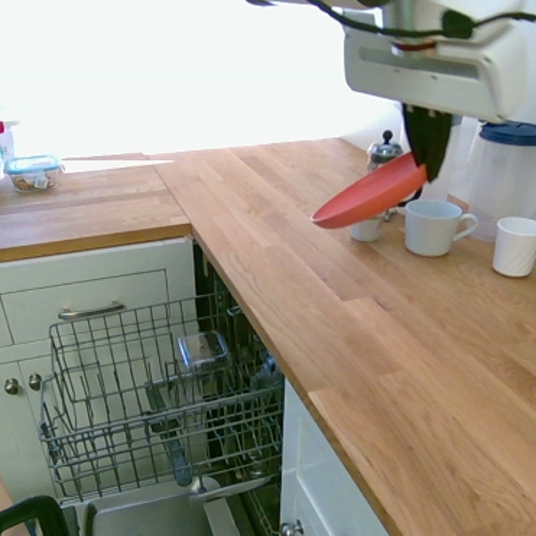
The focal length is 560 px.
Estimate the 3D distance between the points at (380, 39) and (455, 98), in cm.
10.0
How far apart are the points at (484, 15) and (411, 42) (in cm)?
7.8
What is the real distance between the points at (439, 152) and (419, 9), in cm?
17.1
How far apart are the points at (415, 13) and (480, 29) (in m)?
0.061
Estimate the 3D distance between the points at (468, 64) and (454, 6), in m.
0.056
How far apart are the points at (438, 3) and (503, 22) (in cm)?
5.7
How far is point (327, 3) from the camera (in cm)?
46.3
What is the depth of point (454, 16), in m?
0.480
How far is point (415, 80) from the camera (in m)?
0.568
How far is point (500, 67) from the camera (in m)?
0.490
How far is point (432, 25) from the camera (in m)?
0.496
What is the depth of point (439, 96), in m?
0.557
